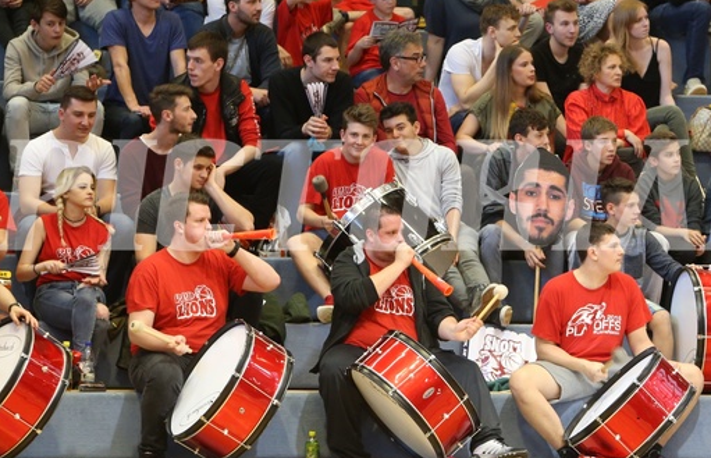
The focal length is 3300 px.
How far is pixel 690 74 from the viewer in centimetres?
2066

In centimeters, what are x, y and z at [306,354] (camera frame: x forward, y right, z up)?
(1584, -23, -60)

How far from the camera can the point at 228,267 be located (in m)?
14.7

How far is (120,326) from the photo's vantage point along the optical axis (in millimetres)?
15488

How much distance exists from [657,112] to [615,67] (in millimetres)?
723

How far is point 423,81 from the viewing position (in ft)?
59.9

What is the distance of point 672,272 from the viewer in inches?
623

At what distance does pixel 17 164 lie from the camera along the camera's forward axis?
17631 millimetres

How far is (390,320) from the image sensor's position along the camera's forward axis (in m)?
14.5

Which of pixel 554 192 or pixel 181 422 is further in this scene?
pixel 554 192

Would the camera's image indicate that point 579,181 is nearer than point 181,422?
No

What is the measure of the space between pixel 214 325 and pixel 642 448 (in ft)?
6.48

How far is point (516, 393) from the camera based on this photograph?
14437 mm

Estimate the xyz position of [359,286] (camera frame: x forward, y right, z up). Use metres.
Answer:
(14.23, 0.02, -0.25)

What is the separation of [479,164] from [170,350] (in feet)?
13.2

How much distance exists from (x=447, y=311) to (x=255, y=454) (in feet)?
3.51

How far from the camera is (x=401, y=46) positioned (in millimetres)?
18084

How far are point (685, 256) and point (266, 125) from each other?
2.91 m

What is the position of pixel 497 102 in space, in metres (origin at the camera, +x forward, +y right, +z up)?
(18.22, 0.78, 0.70)

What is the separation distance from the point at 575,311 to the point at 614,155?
2595 mm
